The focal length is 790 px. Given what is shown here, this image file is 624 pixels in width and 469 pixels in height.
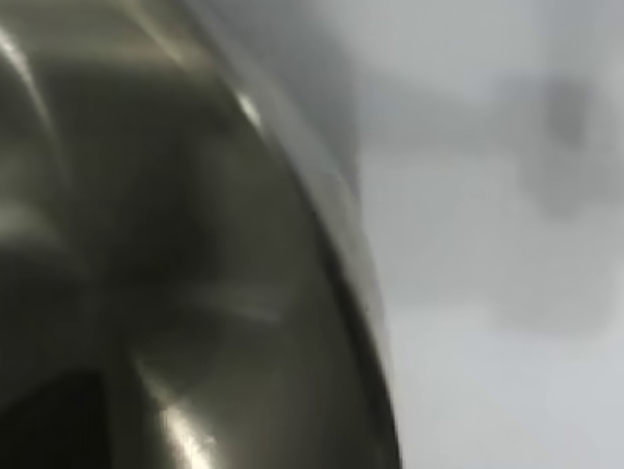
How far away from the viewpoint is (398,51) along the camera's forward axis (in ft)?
0.591

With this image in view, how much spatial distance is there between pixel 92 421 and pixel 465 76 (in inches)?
4.27

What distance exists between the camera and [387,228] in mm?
188

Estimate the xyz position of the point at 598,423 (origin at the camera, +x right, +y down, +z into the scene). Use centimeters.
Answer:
(6.6, 4.4, 18.1)

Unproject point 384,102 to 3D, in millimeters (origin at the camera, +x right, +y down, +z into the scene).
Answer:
(17, -31, 183)

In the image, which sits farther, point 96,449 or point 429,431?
point 429,431

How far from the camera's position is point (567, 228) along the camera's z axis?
176mm

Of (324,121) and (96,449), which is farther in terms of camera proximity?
(324,121)

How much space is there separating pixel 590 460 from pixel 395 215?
7.3 cm

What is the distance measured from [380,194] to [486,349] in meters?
0.045

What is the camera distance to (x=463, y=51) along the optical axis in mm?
176

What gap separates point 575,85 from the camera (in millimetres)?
171

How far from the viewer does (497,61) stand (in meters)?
0.174

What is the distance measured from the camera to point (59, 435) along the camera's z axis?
0.108 metres

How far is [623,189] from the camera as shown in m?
0.171

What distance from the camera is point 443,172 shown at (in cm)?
18.2

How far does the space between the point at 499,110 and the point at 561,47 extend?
0.019m

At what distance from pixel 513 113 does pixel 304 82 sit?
0.049 m

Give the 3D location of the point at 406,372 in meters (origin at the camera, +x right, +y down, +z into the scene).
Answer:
(0.023, 0.034, 0.192)

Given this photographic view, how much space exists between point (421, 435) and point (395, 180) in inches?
2.49
